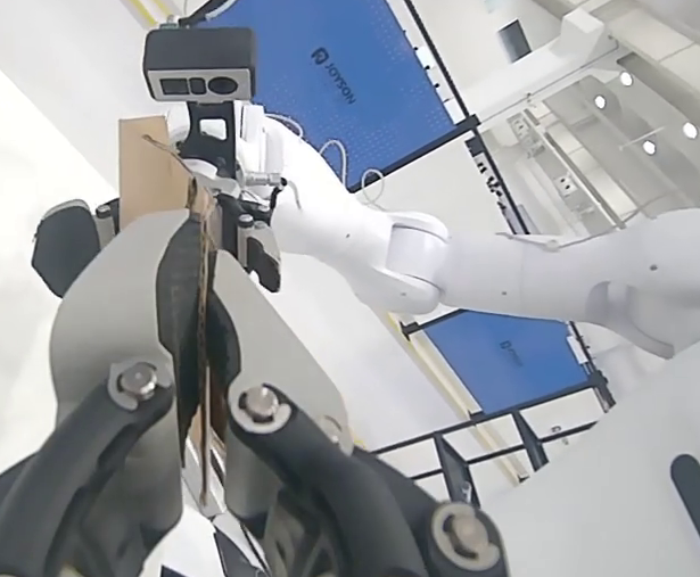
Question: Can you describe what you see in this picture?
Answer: My gripper's fingers are closed on a thin piece of brown cardboard, with a white robot arm carrying a camera and gripper across from me and blue panels in the background.

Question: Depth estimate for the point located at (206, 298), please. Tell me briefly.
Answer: Depth: 11.4 centimeters.

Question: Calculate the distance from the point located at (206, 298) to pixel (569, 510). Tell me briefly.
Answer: Roughly 45.3 centimeters in a straight line.

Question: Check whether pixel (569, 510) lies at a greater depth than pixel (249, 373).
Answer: yes

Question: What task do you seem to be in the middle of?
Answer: Handling a piece of cardboard

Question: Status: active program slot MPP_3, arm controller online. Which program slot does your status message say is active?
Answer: MPP_3

